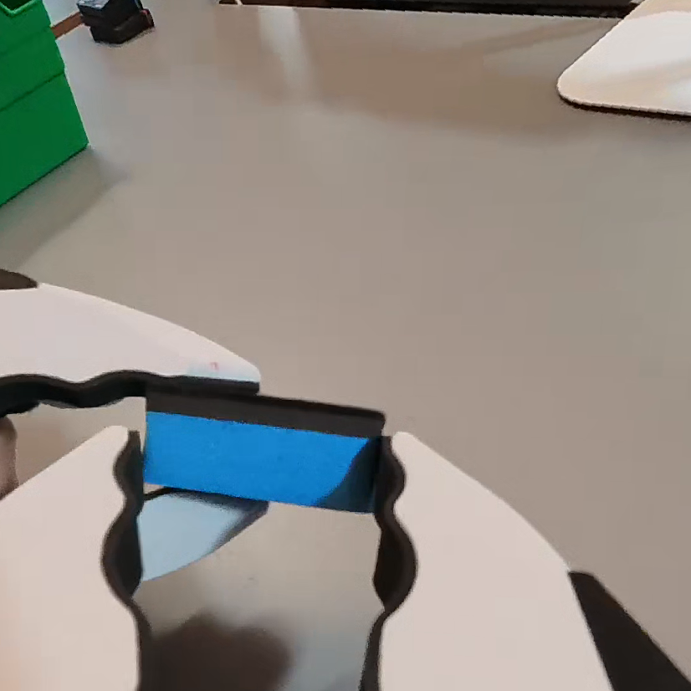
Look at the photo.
Between the spot at [448, 531] and the blue-and-black foam block near [258, 458], what's closest to the camera? the spot at [448, 531]
please estimate depth for the grey table near [590, 367]
Measure in meters. A rough figure will do. 0.26 metres
Distance from camera to the spot at [191, 599]: does it exceed 0.1 metres? yep
I'm trying to figure out if the spot at [60, 173] or the spot at [135, 375] is closer to the camera. Which? the spot at [135, 375]
Depth order question: does the spot at [490, 43] come after the spot at [517, 140] going away from the camera? yep
What is the direct line distance between the spot at [490, 43] and the blue-and-black foam block near [258, 458] (meters)? A rough figure will do. 0.42 metres
depth from camera for the spot at [337, 676]
Measure in meters. A rough figure will do. 0.18 metres
Now find how far the grey table near [590, 367] is from the spot at [60, 173]. Measure in meters. A rough figure will do. 0.39 metres
